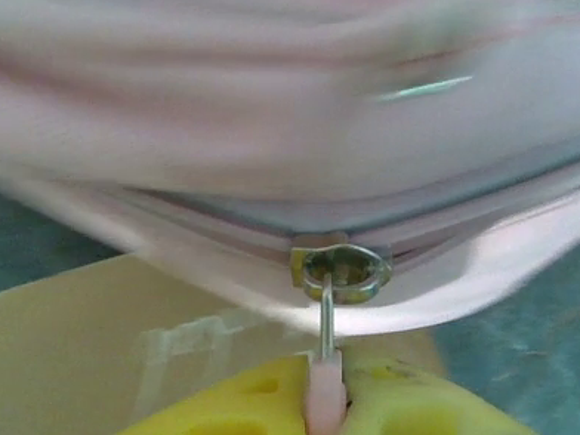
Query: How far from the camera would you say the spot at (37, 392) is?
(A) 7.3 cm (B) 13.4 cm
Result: (B) 13.4 cm
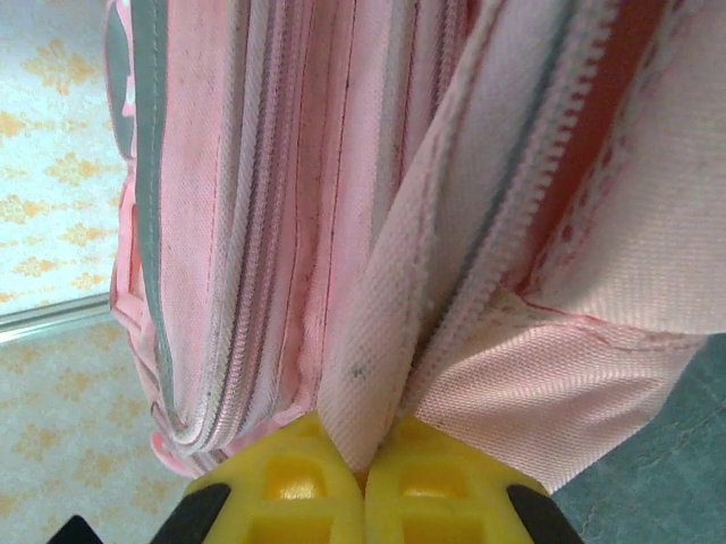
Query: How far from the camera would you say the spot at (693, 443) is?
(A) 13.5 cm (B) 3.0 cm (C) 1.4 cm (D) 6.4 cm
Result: (A) 13.5 cm
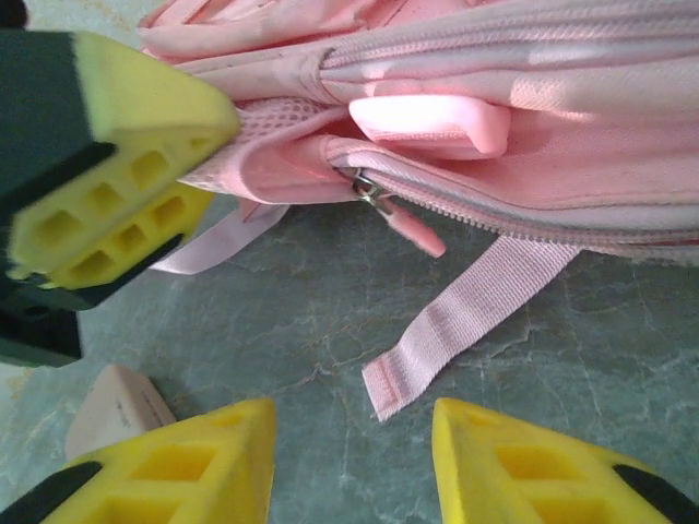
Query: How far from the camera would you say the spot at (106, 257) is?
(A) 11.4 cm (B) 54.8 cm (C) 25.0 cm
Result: (A) 11.4 cm
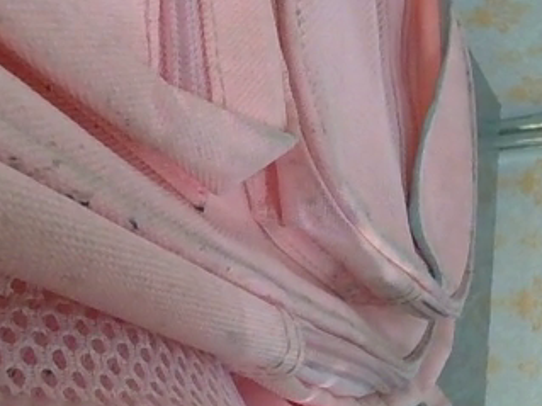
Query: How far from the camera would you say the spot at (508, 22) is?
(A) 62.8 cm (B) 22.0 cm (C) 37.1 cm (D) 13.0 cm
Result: (A) 62.8 cm
